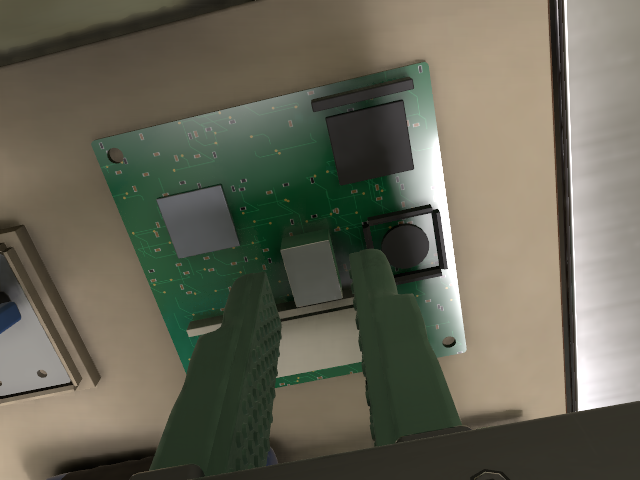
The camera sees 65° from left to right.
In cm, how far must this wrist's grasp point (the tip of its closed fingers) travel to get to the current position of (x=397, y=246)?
3.5

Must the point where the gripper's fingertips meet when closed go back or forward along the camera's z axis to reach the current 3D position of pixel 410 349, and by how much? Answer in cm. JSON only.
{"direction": "back", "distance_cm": 5.3}

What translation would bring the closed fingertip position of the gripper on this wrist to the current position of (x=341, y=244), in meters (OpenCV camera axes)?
(0.009, -0.014, 0.018)

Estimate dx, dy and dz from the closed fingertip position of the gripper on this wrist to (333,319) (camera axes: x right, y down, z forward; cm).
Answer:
(0.7, 1.3, 2.8)

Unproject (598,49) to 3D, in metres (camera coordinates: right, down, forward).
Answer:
(0.093, -0.063, 0.167)

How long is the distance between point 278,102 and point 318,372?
0.101m

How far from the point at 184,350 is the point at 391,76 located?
121 millimetres

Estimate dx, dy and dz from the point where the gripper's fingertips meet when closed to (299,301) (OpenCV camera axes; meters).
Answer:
(-0.005, 0.005, 0.016)

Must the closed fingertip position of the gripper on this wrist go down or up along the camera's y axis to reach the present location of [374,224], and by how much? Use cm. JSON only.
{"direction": "up", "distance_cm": 2.0}

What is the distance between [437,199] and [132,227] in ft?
0.334

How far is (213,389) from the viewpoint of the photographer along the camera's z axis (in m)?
0.101

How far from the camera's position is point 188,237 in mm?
167

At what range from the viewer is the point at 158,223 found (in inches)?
6.57

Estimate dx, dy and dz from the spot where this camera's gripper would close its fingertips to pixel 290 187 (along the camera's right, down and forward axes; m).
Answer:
(-0.008, -0.032, 0.010)

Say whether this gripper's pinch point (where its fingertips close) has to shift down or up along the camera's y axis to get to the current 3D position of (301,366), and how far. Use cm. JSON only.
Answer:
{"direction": "down", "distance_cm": 3.2}

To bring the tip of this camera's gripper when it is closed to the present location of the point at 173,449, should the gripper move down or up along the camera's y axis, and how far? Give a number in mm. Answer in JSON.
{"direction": "down", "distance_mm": 22}

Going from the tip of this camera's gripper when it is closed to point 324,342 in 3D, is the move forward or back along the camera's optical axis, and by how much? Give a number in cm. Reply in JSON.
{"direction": "forward", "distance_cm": 3.2}

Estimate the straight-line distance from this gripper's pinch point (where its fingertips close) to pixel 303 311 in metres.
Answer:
0.024

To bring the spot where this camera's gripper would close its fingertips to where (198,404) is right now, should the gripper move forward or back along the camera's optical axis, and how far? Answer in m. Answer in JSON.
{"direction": "back", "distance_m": 0.054}

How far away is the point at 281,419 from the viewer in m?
0.203
